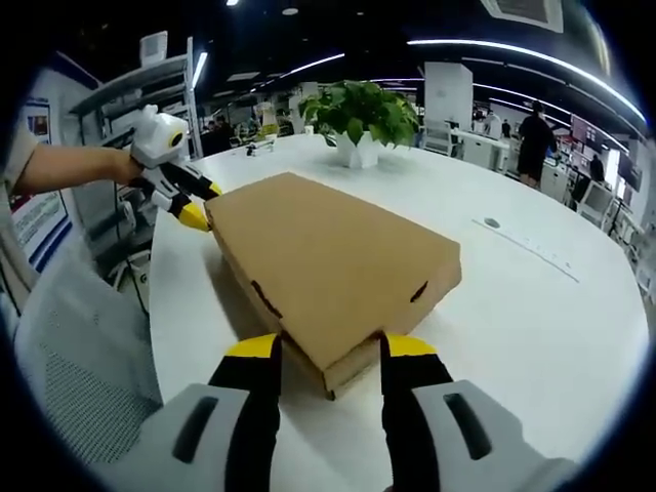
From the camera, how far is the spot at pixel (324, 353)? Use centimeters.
9.6

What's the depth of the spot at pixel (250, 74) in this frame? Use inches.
177.1

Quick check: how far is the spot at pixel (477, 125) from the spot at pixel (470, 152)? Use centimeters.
265.1

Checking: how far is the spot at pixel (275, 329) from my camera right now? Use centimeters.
13.2

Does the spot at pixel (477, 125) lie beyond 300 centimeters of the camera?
Yes.

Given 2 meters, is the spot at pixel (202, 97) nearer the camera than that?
No.

